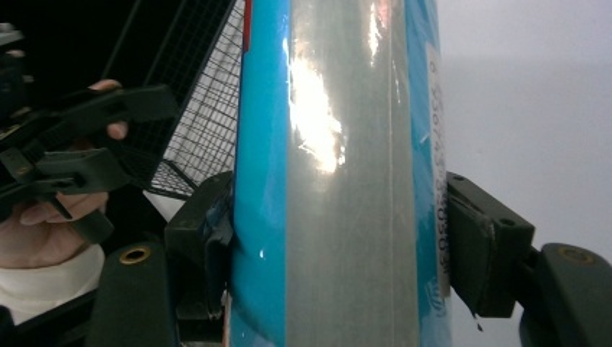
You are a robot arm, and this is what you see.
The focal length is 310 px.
### Q: distance between the spot at x=588, y=242 and the spot at x=334, y=279?
A: 16.1 cm B: 4.1 cm C: 8.1 cm
A

### Say whether the spot at x=334, y=279 is located less than 4.3 cm from the camera that shot this.
A: No B: Yes
A

### How far is the spot at x=521, y=25 from me, looking through this camera?
A: 12.6 cm B: 30.9 cm C: 19.7 cm D: 48.4 cm
C

### Hey, which is nearer the camera, the spot at x=217, y=64 or the spot at x=237, y=271?
A: the spot at x=217, y=64 B: the spot at x=237, y=271
B

### What distance is the spot at x=439, y=318 from the camera at?
A: 7.4 cm B: 15.2 cm
A

